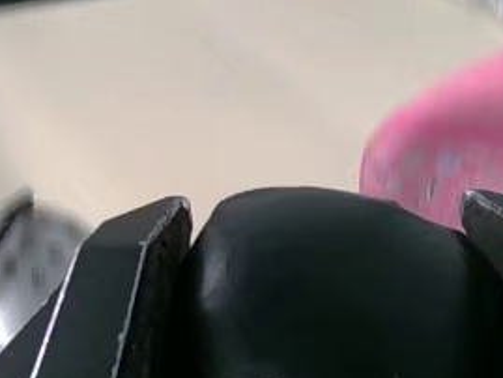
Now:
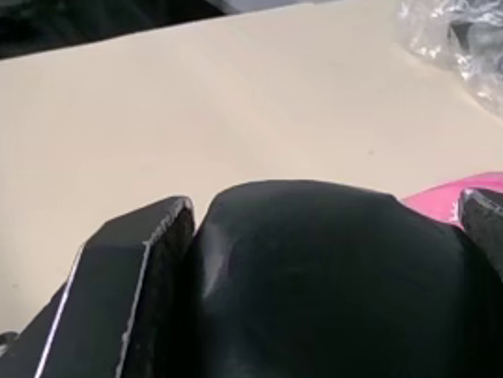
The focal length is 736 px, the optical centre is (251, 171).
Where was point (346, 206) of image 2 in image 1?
on the gripper
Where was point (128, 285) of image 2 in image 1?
on the gripper
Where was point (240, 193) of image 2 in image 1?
on the gripper
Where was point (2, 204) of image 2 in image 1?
[7, 137]
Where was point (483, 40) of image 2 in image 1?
out of view
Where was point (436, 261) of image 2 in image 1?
on the gripper
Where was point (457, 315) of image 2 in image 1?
on the gripper
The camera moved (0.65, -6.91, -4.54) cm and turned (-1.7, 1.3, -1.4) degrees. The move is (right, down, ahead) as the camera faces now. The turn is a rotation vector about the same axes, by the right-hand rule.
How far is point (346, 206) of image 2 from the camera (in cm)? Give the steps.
Same point in image 1: it moves with the camera, so can't triangulate
Depth by eye ≈ 8.6 cm
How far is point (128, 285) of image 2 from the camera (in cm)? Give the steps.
Same point in image 1: it moves with the camera, so can't triangulate
Depth by eye ≈ 7.0 cm
